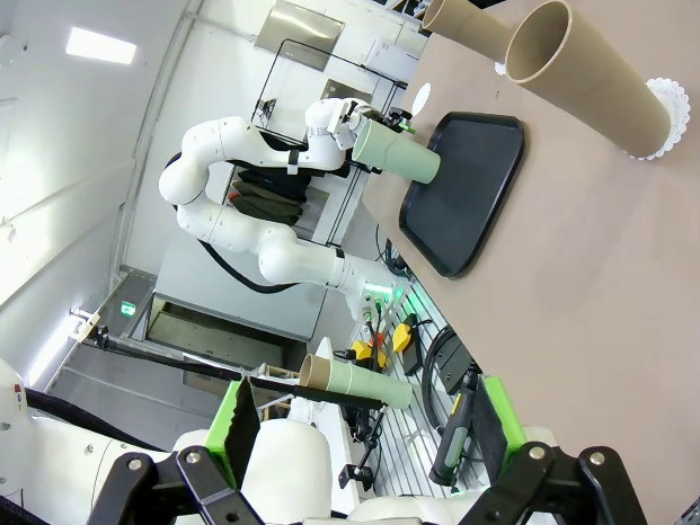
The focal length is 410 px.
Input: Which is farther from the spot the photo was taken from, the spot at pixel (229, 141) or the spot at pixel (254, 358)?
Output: the spot at pixel (254, 358)
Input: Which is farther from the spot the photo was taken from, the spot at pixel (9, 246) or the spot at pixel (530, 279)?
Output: the spot at pixel (9, 246)
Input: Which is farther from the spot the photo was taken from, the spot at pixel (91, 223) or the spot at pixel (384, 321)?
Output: the spot at pixel (91, 223)
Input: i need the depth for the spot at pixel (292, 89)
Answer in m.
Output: 4.06 meters
